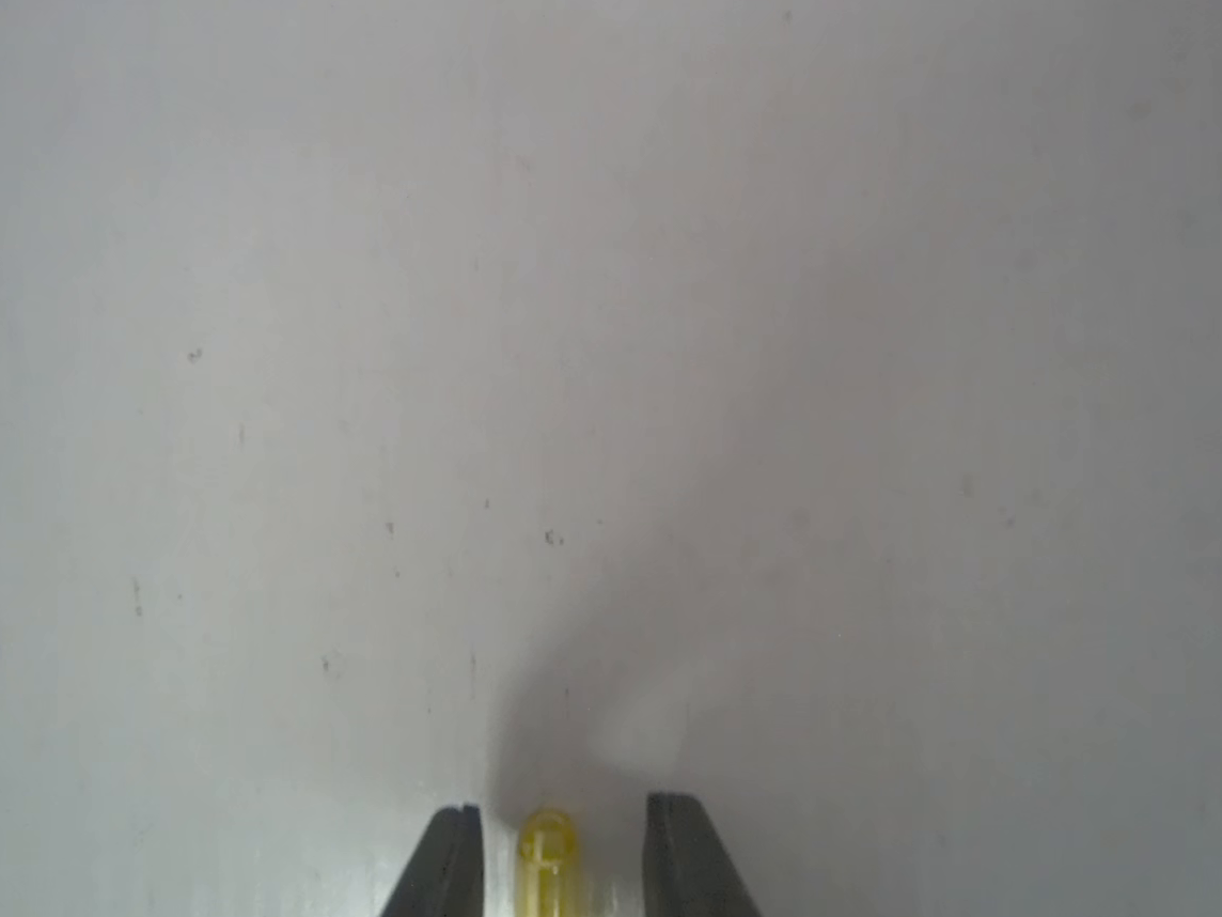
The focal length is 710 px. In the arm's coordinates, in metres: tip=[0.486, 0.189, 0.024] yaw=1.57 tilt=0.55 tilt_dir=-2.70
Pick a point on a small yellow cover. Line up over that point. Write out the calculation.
Small yellow cover: at (549, 914)
Where the gripper would land: (538, 825)
Offset right in the image ≈ 0.002 m
Offset up in the image ≈ -0.011 m
Image right, in the arm's axes = (cos(yaw), sin(yaw)) = (cos(1.57), sin(1.57)) = (0.001, 1.000)
Image up, in the arm's axes = (-sin(yaw), cos(yaw)) = (-1.000, 0.001)
Move = offset right × image right + offset up × image up = 0.002 × (0.001, 1.000) + (-0.011) × (-1.000, 0.001) = (0.011, 0.002) m
New position = tip + move = (0.486, 0.189) + (0.011, 0.002) = (0.497, 0.191) m
Distance to move = √(0.011² + 0.002²) = 0.011 m
Lined up before moving (within 0.02 m)? 0.011 < 0.02, so yes
